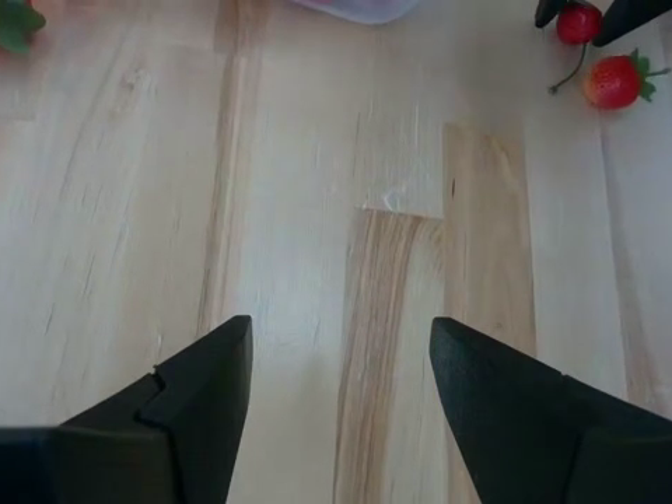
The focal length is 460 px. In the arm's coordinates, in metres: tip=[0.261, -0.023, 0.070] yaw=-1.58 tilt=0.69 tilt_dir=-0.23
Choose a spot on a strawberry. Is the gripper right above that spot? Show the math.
Strawberry: pixel (616, 83)
Spot straight below the gripper: (296, 362)
Offset right in the image ≈ 0.158 m
Offset up in the image ≈ 0.136 m
Image right, in the arm's axes = (cos(yaw), sin(yaw)) = (cos(-1.58), sin(-1.58)) = (-0.009, -1.000)
Image up, in the arm's axes = (-sin(yaw), cos(yaw)) = (1.000, -0.009)
Move = offset right * image right + offset up * image up = 0.158 * (-0.009, -1.000) + 0.136 * (1.000, -0.009) = (0.135, -0.159) m
New position = tip + move = (0.261, -0.023) + (0.135, -0.159) = (0.396, -0.182) m
Distance to move = sqrt(0.135^2 + (-0.159)^2) = 0.209 m
Lined up (within 0.02 m)? 0.209 >= 0.02, so no
